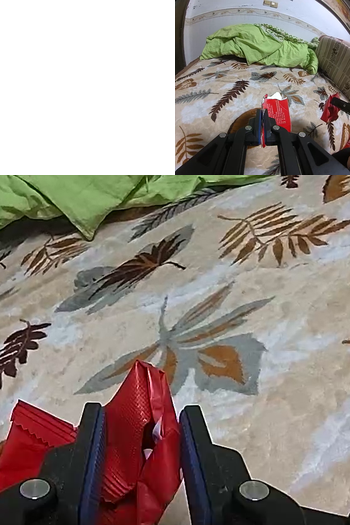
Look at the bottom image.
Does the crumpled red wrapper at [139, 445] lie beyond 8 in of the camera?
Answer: No
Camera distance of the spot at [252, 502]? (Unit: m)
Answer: ~0.075 m
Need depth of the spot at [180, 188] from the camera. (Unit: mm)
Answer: ~590 mm
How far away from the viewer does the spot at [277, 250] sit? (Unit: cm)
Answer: ~38.3 cm
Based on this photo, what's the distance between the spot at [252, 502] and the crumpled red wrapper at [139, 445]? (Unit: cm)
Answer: ~4.5 cm
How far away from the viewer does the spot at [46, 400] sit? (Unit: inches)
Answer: ~13.1 in
